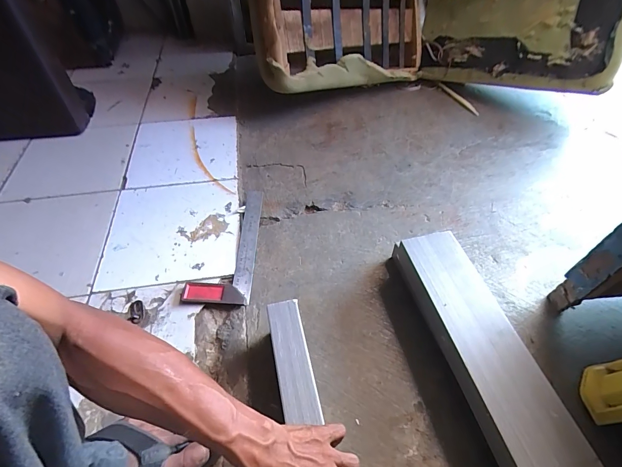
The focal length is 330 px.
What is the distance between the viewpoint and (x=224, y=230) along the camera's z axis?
754 millimetres

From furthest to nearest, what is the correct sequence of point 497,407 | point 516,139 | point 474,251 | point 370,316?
point 516,139
point 474,251
point 370,316
point 497,407

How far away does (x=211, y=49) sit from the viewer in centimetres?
128.5

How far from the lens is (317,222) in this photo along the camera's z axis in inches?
30.60

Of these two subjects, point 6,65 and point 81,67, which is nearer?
point 6,65

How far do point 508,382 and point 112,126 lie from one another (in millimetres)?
1126

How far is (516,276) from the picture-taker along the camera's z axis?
0.687 m

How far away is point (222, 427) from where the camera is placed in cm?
34.6

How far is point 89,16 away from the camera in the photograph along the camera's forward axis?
1074 millimetres

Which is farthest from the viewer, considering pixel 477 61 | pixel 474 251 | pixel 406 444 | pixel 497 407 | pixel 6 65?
pixel 477 61

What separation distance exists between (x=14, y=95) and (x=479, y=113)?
1.368 m

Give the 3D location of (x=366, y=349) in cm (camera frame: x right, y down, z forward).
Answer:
(9.9, 20.6, 59.0)

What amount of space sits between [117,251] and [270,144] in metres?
0.495

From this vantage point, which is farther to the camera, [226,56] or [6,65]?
[226,56]

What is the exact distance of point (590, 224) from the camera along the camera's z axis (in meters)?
0.775

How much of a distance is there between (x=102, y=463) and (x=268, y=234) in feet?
1.567

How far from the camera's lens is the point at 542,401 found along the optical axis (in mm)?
440

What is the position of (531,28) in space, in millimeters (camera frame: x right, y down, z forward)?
(678, -628, 1017)

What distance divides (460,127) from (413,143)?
0.654 ft

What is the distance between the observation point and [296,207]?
810mm

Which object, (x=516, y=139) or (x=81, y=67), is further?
(x=81, y=67)

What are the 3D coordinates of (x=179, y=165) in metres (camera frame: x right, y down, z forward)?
(-0.348, -0.179, 0.878)

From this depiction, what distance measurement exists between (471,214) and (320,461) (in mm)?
632
